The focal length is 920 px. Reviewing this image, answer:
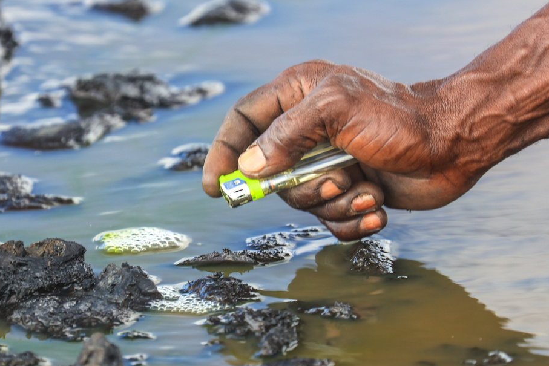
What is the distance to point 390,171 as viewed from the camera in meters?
2.42

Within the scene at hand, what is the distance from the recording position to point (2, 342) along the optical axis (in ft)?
6.94

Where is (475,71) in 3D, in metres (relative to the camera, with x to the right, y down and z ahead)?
(0.51, -0.28, 2.35)

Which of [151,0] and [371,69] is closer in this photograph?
[371,69]

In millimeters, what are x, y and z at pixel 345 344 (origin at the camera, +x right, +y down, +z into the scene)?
(163, 369, 2094)

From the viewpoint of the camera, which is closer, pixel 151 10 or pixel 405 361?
pixel 405 361

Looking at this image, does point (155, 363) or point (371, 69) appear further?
point (371, 69)

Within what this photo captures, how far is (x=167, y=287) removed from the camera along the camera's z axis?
2.35 metres

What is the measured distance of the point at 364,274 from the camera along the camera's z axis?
95.8 inches

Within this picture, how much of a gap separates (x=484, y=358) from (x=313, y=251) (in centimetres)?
68

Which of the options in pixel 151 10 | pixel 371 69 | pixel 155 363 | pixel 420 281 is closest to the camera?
pixel 155 363

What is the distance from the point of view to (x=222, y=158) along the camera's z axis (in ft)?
8.37

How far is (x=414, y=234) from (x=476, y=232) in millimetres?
172

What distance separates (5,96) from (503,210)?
7.27ft

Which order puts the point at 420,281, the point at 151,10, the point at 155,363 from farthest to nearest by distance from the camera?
the point at 151,10
the point at 420,281
the point at 155,363

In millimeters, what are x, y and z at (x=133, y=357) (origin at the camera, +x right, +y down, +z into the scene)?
(-314, 388, 2023)

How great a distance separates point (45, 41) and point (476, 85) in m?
2.78

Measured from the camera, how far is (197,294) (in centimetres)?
231

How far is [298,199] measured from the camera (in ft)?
8.24

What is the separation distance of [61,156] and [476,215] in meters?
1.50

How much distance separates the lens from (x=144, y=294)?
226 cm

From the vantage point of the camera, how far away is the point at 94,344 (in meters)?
1.87

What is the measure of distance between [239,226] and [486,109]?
32.8 inches
